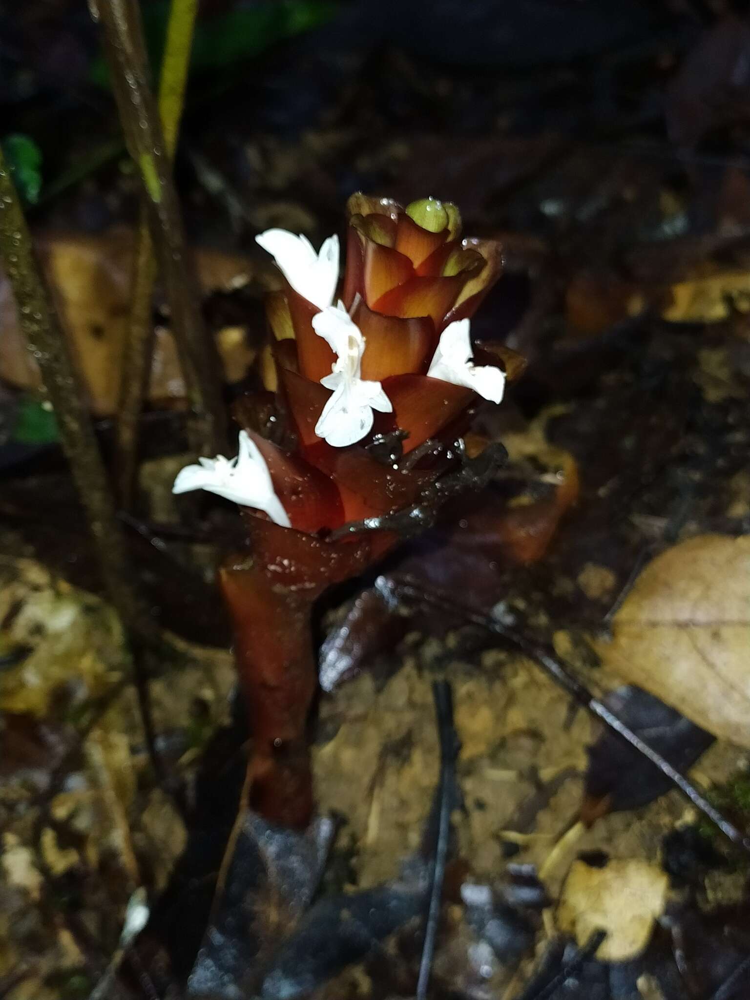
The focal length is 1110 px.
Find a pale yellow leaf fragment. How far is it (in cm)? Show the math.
Position in the image: (613, 905)
Edge pixels: (555, 920), (666, 891)
Size in the image = √((666 - 555)² + (920 - 891)²) = 115 px
Real size ≈ 2.8 cm
Depth = focal length × real size / size in the image = 1110 × 2.8 / 115 = 27.0 cm
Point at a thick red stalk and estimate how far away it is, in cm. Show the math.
Position in the image: (280, 655)
Edge pixels: (277, 823), (286, 529)
Size in the image = √((286 - 277)² + (823 - 529)²) = 294 px
Real size ≈ 7.1 cm
Depth = focal length × real size / size in the image = 1110 × 7.1 / 294 = 26.8 cm
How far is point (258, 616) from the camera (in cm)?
26.0
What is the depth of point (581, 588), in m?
0.302
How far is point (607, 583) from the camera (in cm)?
30.0
